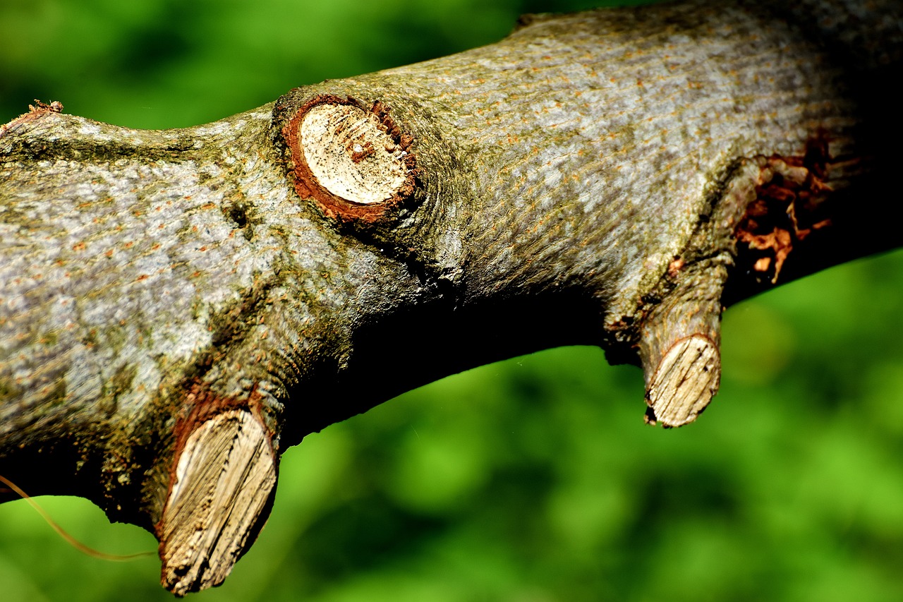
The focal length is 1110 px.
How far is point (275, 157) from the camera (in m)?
0.168
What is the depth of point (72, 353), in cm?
14.9
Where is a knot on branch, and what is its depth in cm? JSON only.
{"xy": [350, 158], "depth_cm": 16.8}
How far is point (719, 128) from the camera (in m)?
0.200
